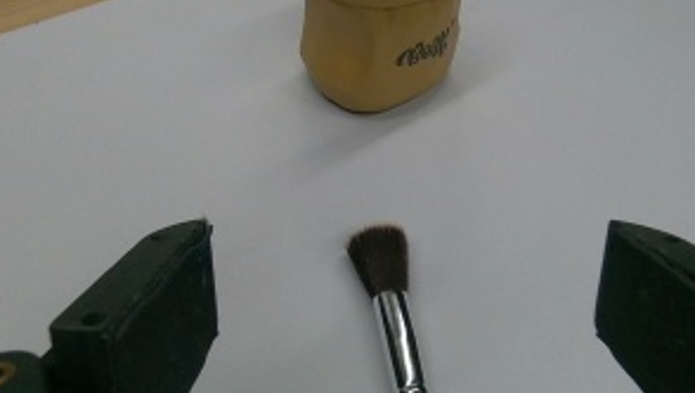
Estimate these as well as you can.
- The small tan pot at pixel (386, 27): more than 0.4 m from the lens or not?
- no
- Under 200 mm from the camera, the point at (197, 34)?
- no
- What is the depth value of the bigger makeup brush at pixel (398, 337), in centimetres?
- 18.3 cm
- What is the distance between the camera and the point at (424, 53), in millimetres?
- 255 mm
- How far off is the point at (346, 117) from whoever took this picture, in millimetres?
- 274 mm
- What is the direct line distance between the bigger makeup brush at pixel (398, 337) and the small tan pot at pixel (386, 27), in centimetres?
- 13.8 cm
